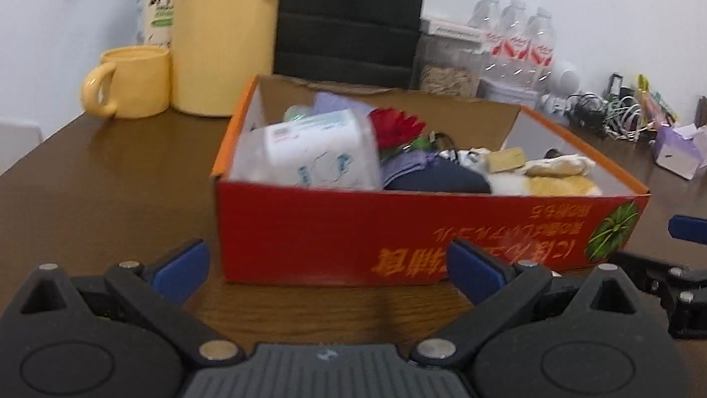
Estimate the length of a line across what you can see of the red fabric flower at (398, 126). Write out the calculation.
Actual size ≈ 2.9 cm
Opposite edges: (393, 108), (405, 146)
Size in the image = √((405 − 393)² + (146 − 108)²) = 40 px
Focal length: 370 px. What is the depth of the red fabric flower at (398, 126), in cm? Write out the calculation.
Distance = focal length × actual size ÷ size in the image = 370 × 2.9 ÷ 40 = 26.8 cm
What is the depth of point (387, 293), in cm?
21.1
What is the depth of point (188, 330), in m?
0.064
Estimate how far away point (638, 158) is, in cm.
54.6
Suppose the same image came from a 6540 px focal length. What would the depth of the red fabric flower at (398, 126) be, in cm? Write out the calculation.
Distance = focal length × actual size ÷ size in the image = 6540 × 2.9 ÷ 40 = 474.1 cm
